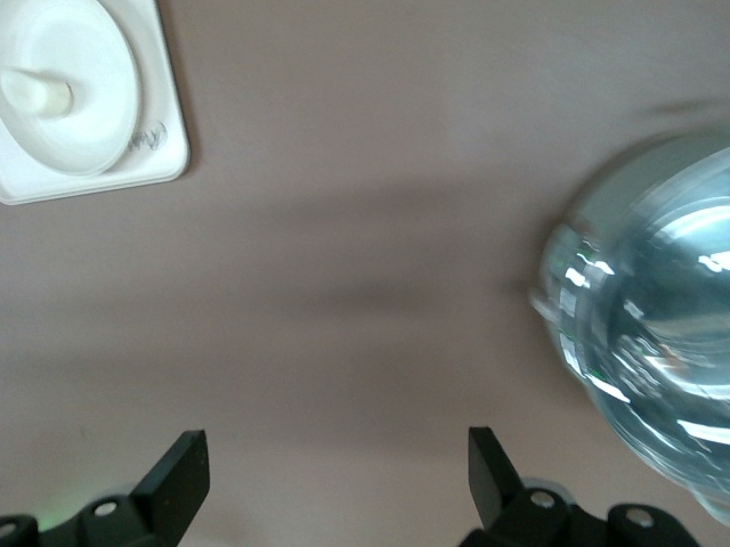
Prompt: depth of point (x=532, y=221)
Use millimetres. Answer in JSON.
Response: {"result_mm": 407}

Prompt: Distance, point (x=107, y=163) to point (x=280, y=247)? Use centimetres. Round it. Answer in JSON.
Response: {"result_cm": 23}

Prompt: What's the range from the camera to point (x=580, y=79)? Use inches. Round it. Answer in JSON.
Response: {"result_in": 14}

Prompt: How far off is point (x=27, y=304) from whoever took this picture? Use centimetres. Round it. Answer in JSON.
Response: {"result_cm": 61}

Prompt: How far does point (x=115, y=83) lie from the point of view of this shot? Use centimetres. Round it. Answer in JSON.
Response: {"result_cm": 48}

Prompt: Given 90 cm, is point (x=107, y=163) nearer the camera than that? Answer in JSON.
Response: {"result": true}

